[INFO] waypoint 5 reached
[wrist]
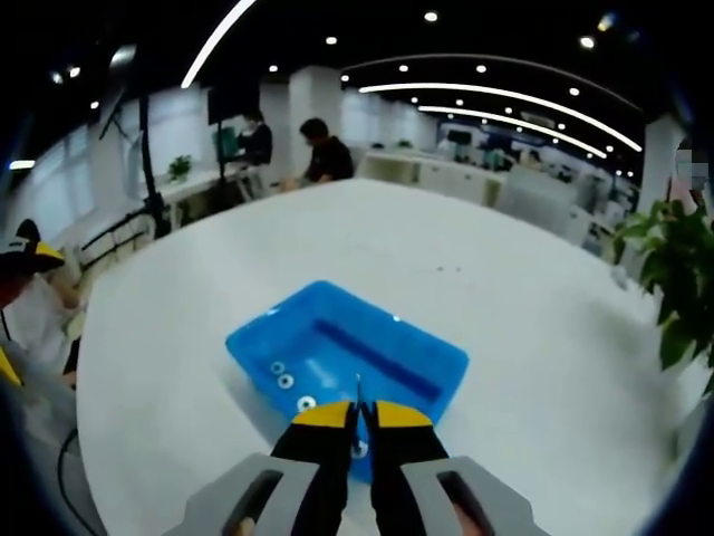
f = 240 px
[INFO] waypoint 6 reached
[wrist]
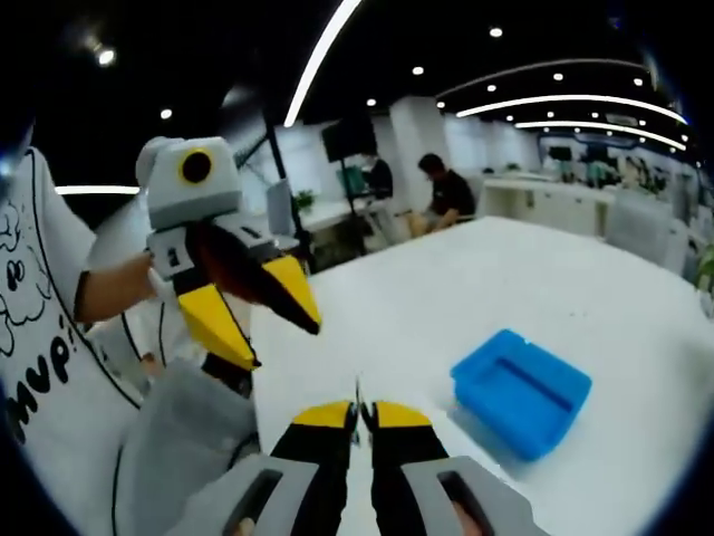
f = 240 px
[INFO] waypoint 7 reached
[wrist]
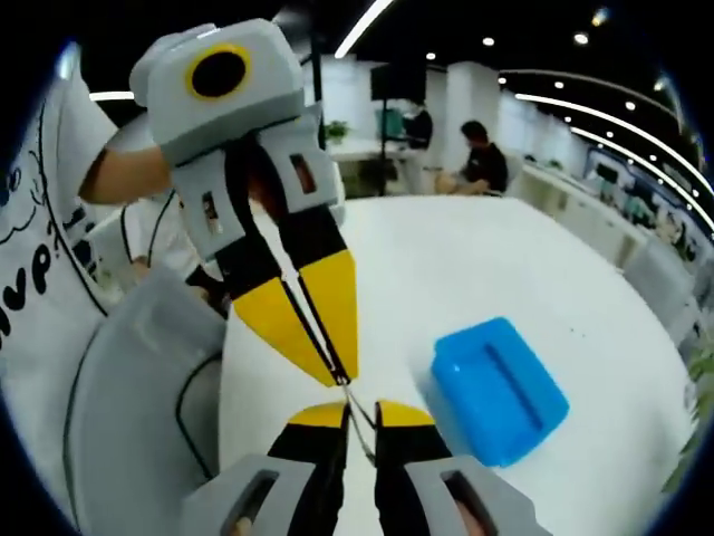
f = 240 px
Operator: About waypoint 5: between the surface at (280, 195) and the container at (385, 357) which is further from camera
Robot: The surface at (280, 195)
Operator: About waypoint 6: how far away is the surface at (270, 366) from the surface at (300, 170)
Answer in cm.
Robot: About 405.0 cm
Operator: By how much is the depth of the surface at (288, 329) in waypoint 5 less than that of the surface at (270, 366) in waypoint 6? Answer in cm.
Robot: 19.8 cm
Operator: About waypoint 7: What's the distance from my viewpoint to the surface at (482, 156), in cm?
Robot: About 154.7 cm
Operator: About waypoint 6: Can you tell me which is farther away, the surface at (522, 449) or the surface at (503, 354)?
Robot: The surface at (503, 354)
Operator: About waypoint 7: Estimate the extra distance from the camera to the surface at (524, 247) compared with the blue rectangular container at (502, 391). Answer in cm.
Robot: About 29.6 cm
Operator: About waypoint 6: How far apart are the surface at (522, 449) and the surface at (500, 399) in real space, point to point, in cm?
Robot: About 9.1 cm
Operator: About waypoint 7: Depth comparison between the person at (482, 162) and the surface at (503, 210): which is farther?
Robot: The person at (482, 162)
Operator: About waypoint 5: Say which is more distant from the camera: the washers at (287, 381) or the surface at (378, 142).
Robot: The surface at (378, 142)
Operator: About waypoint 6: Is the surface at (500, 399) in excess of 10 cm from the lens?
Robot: Yep
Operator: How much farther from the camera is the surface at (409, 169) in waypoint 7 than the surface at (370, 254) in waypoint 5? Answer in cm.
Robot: 170.8 cm
